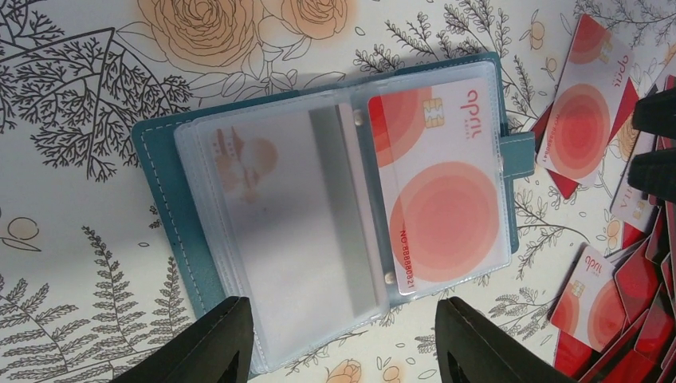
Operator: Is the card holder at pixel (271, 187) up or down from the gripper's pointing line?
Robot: up
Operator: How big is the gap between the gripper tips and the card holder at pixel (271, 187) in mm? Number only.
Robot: 51
